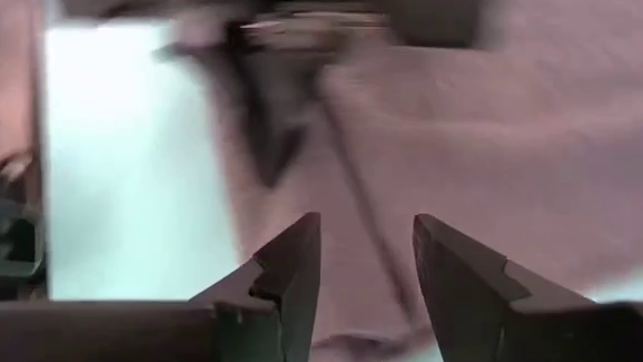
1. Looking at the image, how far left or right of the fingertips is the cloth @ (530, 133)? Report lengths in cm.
right by 10.3 centimeters
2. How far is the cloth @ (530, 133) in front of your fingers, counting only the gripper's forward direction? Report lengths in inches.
4.0 inches
